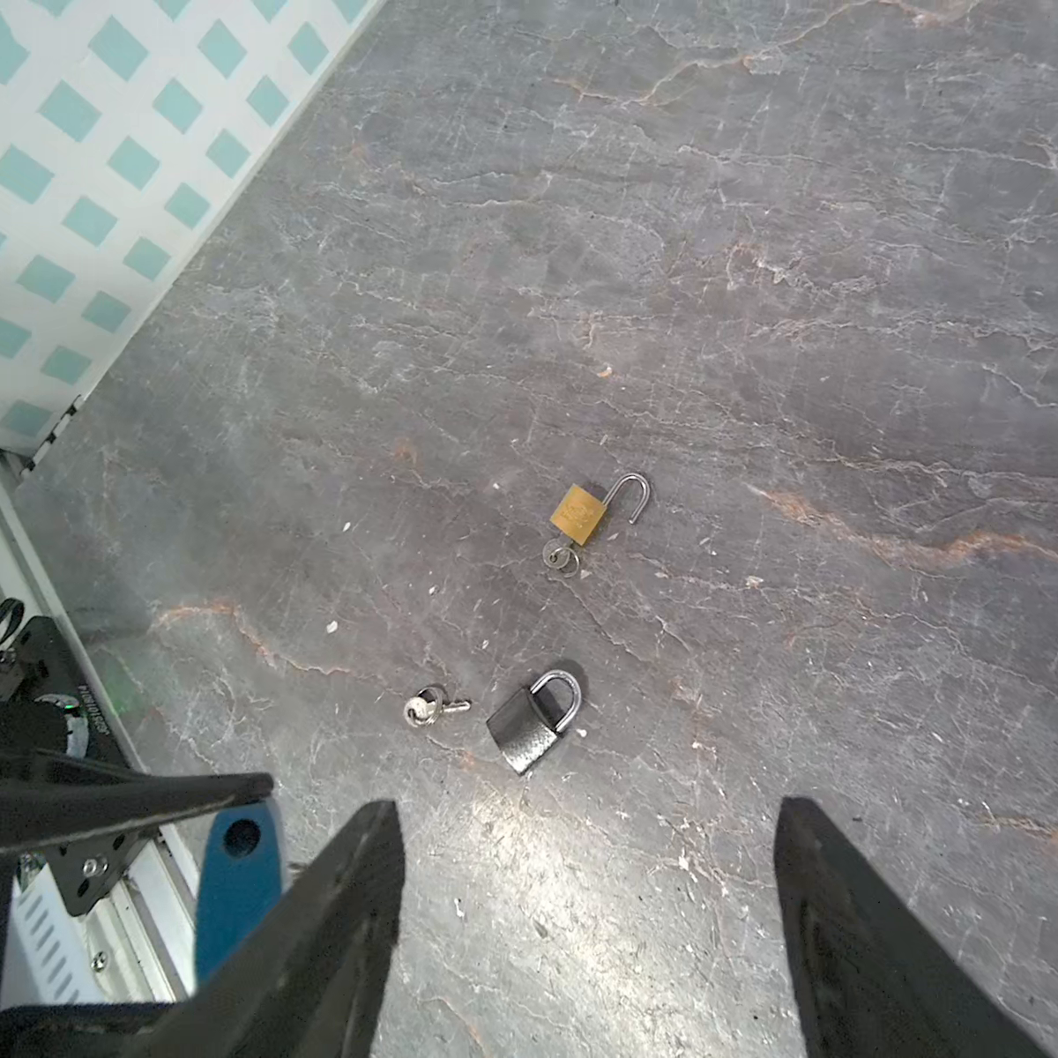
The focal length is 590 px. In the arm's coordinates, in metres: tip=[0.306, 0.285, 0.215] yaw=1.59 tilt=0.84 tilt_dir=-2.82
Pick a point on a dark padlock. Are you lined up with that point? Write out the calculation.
Dark padlock: at (524, 733)
Going straight down, the gripper lands at: (716, 759)
Offset right in the image ≈ -0.094 m
Offset up in the image ≈ 0.011 m
Image right, in the arm's axes = (cos(yaw), sin(yaw)) = (cos(1.59), sin(1.59)) = (-0.019, 1.000)
Image up, in the arm's axes = (-sin(yaw), cos(yaw)) = (-1.000, -0.019)
Move = offset right × image right + offset up × image up = -0.094 × (-0.019, 1.000) + 0.011 × (-1.000, -0.019) = (-0.009, -0.094) m
New position = tip + move = (0.306, 0.285) + (-0.009, -0.094) = (0.297, 0.191) m
Length of the move = √((-0.009)² + (-0.094)²) = 0.094 m
Lined up (within 0.02 m)? 0.094 ≥ 0.02, so no
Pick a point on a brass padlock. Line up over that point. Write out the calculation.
Brass padlock: at (577, 516)
Going straight down, the gripper lands at: (716, 759)
Offset right in the image ≈ -0.066 m
Offset up in the image ≈ 0.114 m
Image right, in the arm's axes = (cos(yaw), sin(yaw)) = (cos(1.59), sin(1.59)) = (-0.019, 1.000)
Image up, in the arm's axes = (-sin(yaw), cos(yaw)) = (-1.000, -0.019)
Move = offset right × image right + offset up × image up = -0.066 × (-0.019, 1.000) + 0.114 × (-1.000, -0.019) = (-0.113, -0.068) m
New position = tip + move = (0.306, 0.285) + (-0.113, -0.068) = (0.193, 0.217) m
Length of the move = √((-0.113)² + (-0.068)²) = 0.132 m
Lined up before the move (within 0.02 m)? 0.132 ≥ 0.02, so no
